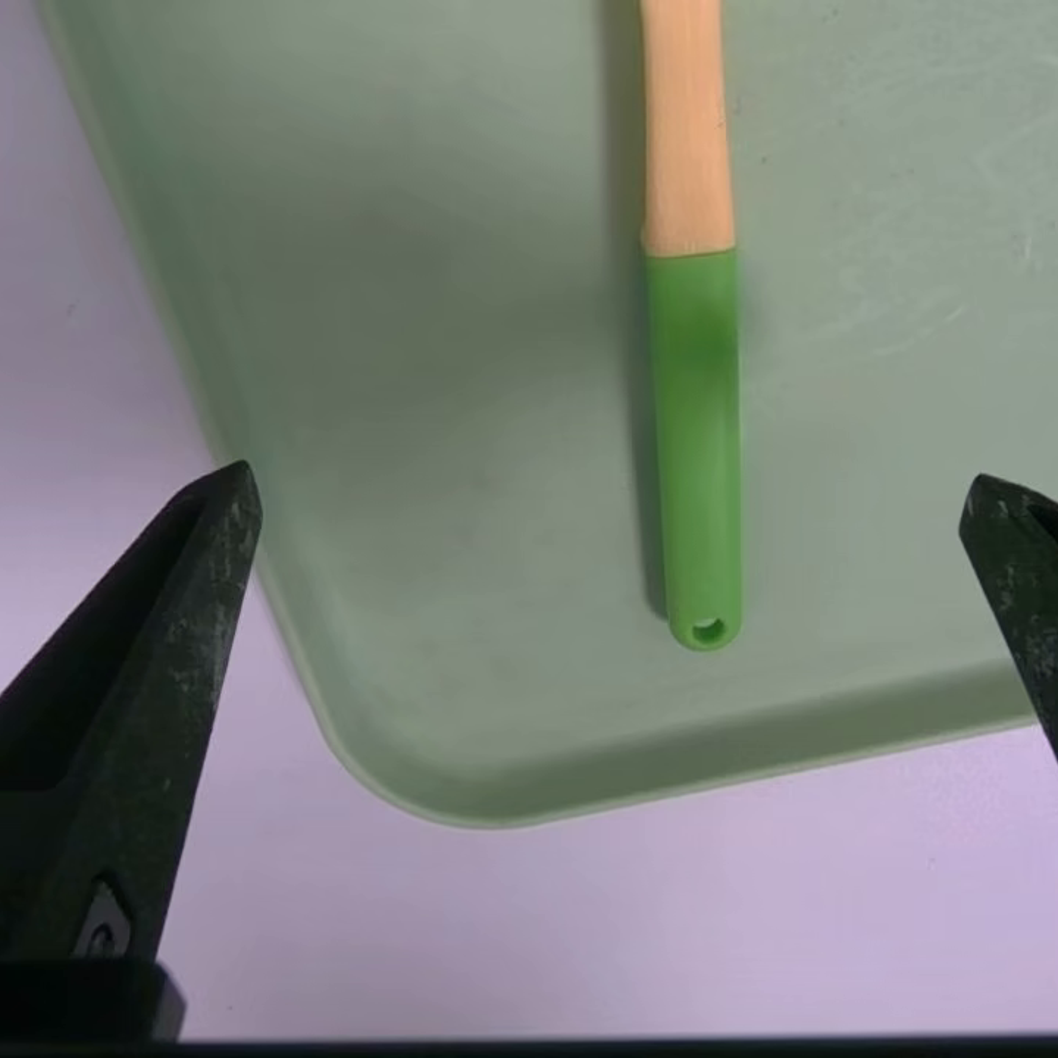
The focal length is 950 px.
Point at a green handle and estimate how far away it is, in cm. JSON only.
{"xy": [691, 281], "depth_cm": 14.8}
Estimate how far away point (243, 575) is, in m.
0.12
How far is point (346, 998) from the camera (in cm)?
23.1
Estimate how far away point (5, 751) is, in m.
0.08
